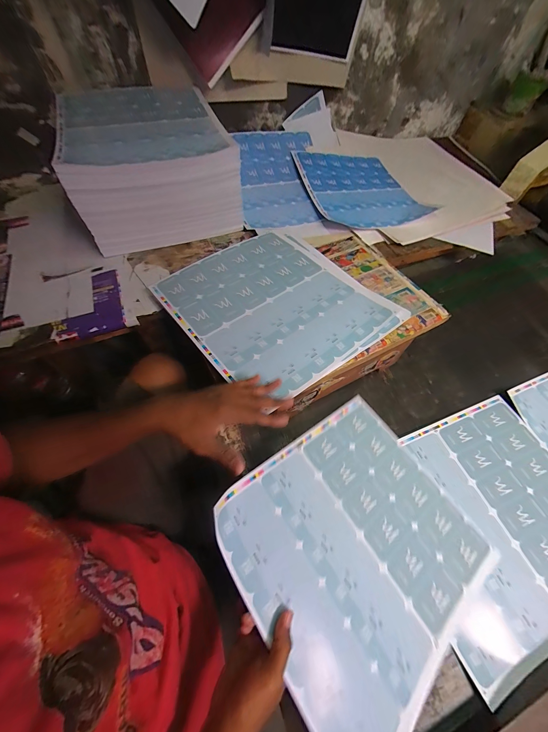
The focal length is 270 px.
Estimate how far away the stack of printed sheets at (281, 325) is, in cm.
56.1
